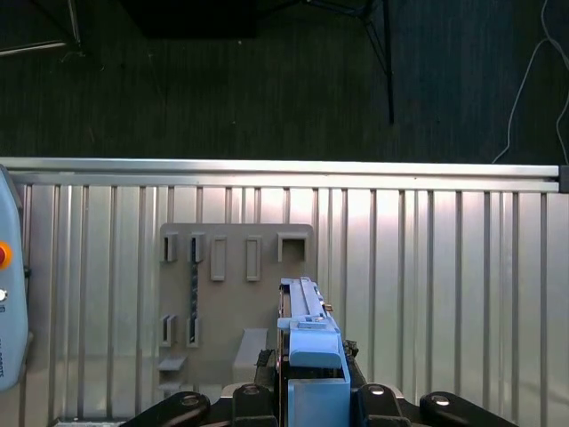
**Question:** Work out how far point (282, 77) is from the camera's viewpoint.
**Answer:** 1.3 metres.

**Question:** Report the depth value at point (212, 129).
**Answer:** 1.3 metres.

**Question:** Straight-line distance, point (282, 77) to point (196, 165)?
**Answer:** 0.9 metres.

**Question:** Point (249, 147) is how far from point (451, 135)?
**Answer:** 0.8 metres.

**Question:** Who's farther from the camera here, point (530, 186) or point (451, 135)?
**Answer:** Point (451, 135).

**Question:** Please compute the straight-line distance between point (212, 129) and point (530, 186).
**Answer:** 1.1 metres.

**Question:** Could you figure out which of point (249, 147) and point (196, 165) is farther away?
**Answer:** Point (249, 147).

**Question:** How far off is point (502, 275) from whoever took this picture?
**Answer:** 0.5 metres.

